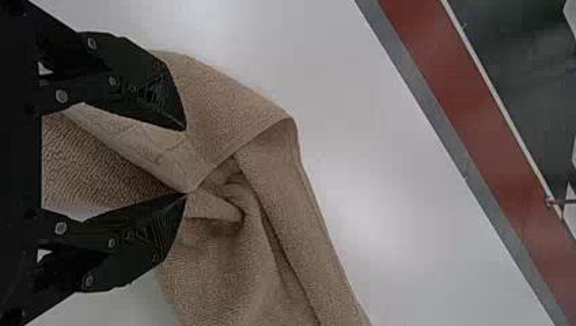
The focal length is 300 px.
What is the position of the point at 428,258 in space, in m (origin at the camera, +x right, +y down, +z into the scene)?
(0.183, 0.127, 0.382)

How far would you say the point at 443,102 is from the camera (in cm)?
208.2

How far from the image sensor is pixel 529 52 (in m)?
3.339

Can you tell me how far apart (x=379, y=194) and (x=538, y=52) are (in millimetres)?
4515

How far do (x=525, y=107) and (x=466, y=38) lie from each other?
3.495 feet

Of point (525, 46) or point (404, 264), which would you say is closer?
point (404, 264)

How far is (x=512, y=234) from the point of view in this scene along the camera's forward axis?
2.258 m

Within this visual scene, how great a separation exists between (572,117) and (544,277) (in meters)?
2.536

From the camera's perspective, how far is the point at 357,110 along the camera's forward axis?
36.4 centimetres

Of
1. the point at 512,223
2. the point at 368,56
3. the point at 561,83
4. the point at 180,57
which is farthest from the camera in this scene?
the point at 561,83

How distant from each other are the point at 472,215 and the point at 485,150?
2234 millimetres

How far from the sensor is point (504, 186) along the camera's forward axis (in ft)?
7.698

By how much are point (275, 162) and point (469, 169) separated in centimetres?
225.0

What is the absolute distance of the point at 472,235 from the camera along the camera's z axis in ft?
1.471

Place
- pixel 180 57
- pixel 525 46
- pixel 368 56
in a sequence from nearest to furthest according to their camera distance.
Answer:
1. pixel 180 57
2. pixel 368 56
3. pixel 525 46

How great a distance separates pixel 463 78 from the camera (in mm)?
2343

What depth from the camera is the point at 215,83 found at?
0.257m

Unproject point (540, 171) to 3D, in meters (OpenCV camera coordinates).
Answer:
(2.417, 0.097, 2.794)

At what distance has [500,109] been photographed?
2.612 meters

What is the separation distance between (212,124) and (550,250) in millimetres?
3440

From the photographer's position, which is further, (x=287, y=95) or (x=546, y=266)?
(x=546, y=266)

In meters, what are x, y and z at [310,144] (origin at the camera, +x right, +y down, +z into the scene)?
(0.024, -0.018, 0.313)
